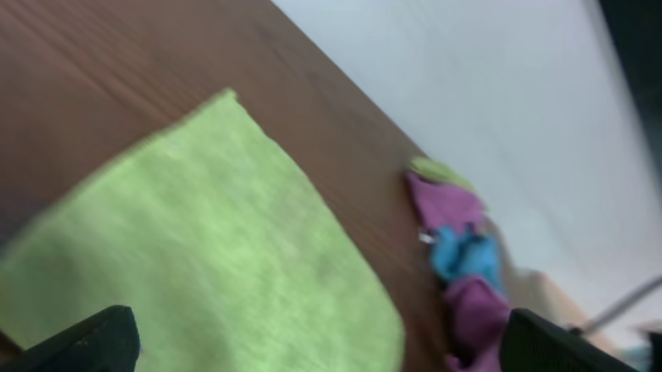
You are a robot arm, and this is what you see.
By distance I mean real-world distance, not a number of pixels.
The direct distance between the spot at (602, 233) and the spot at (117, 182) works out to 1050 millimetres.
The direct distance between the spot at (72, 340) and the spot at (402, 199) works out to 601 millimetres.
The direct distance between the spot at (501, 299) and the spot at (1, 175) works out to 549 millimetres.
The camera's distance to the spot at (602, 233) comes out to 944 millimetres.
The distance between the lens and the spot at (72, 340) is 71 millimetres.
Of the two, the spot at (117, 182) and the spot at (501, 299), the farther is the spot at (501, 299).
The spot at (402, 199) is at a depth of 650 millimetres.
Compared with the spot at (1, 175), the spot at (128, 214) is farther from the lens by 45 millimetres.
